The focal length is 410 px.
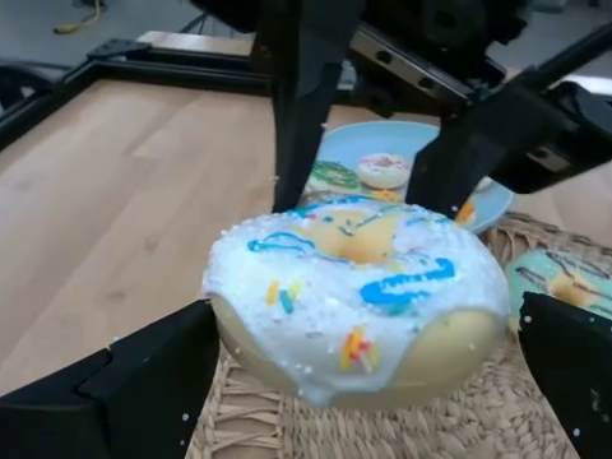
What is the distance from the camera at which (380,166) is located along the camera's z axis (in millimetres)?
361

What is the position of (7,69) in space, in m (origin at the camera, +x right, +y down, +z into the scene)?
(-0.324, -0.174, 0.465)

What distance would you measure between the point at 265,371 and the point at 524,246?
0.958ft

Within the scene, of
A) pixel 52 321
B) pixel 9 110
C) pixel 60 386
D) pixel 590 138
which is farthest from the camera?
pixel 9 110

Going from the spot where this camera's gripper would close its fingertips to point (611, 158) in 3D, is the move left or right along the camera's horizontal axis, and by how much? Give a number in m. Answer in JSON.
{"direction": "right", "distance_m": 0.105}

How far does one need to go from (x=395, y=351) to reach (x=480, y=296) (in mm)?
22

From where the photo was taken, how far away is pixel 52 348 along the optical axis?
25.7 centimetres

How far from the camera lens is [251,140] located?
433 mm

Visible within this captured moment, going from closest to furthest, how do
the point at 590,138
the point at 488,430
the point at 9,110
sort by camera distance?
1. the point at 590,138
2. the point at 488,430
3. the point at 9,110

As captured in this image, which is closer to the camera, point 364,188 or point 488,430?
point 488,430

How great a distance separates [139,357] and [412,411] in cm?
19.0

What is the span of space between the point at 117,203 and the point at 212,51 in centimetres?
30.4

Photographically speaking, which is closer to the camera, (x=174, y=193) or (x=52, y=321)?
(x=52, y=321)

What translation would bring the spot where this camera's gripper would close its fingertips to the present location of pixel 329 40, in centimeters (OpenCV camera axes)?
(-0.9, -8.0, 2.2)

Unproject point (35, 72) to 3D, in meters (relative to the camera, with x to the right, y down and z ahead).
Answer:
(-0.296, -0.173, 0.467)

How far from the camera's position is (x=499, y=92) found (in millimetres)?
141

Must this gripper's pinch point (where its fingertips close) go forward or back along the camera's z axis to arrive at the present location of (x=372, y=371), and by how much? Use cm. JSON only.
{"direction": "back", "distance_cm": 2.6}

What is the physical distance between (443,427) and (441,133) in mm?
154

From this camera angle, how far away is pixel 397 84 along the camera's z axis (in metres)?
0.173

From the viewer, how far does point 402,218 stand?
4.30 inches

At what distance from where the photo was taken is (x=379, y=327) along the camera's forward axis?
0.082 metres

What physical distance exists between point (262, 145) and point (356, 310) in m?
0.362

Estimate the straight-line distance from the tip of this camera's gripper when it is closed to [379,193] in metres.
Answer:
0.236

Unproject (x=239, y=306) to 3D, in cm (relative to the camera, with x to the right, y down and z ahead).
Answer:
(-1.5, 1.7, 9.2)

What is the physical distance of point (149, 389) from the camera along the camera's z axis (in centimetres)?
7.3

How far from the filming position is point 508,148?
14.6 centimetres

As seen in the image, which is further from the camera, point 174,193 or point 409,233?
point 174,193
